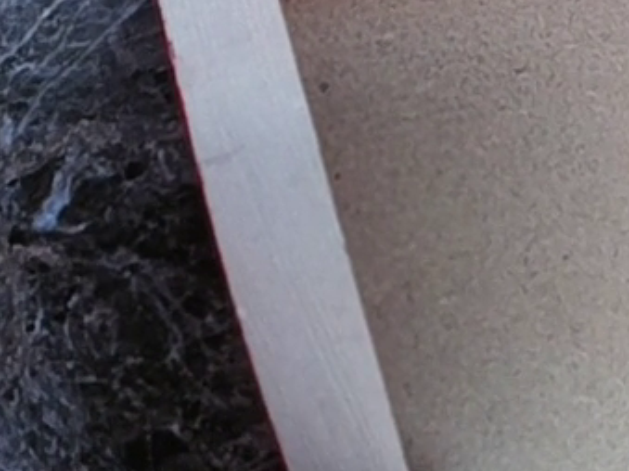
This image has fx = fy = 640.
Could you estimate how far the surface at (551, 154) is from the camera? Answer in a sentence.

The distance between the camera and the surface at (551, 154) comes out to 9.7 cm.

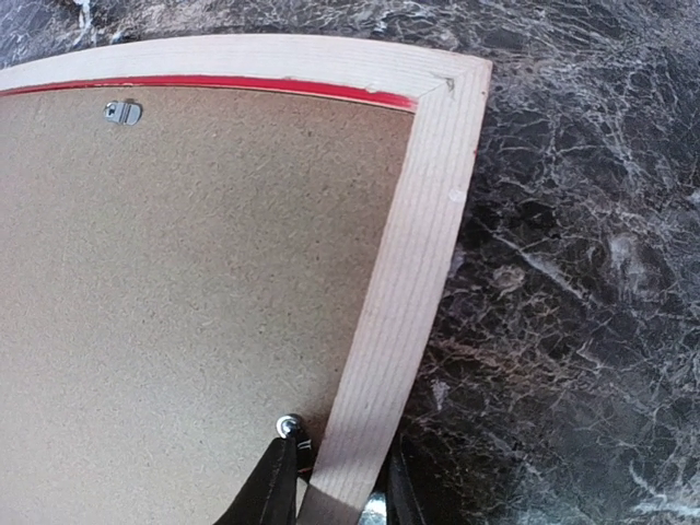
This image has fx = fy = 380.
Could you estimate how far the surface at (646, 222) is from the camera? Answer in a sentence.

The distance between the camera and the surface at (646, 222) comes out to 8.2 cm.

